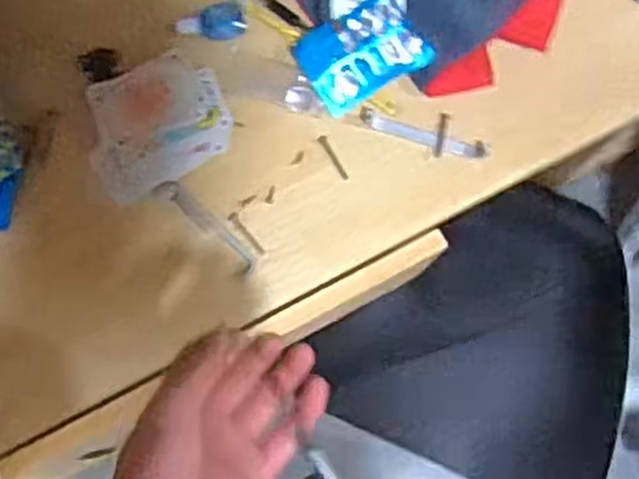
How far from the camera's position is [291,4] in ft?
2.124

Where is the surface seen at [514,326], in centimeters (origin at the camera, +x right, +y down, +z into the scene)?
(34.0, 15.1, 140.1)

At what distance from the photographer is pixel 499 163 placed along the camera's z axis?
639 millimetres

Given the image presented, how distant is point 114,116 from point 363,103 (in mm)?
197

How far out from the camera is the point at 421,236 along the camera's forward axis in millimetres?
644

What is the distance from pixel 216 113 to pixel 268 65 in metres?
0.059

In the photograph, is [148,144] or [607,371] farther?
[607,371]

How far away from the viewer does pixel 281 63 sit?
0.645 meters

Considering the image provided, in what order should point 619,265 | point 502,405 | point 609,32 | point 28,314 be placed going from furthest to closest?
point 502,405
point 619,265
point 609,32
point 28,314

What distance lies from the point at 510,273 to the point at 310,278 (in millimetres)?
851

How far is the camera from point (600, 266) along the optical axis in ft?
4.252

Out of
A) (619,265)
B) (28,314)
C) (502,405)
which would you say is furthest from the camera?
(502,405)

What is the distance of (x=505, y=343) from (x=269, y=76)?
0.906 metres

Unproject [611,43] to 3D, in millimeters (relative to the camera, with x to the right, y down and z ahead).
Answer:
(241, -162, 662)

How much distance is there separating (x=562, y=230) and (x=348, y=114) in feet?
2.640

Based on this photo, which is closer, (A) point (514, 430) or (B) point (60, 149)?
(B) point (60, 149)

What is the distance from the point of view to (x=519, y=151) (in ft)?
2.086

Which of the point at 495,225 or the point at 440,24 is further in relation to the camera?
the point at 495,225

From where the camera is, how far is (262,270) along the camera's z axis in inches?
24.63

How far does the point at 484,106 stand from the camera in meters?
0.648

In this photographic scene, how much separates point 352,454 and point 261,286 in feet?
2.335

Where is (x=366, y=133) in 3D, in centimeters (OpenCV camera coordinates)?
(3.8, -8.6, 64.5)

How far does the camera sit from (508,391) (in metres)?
1.400
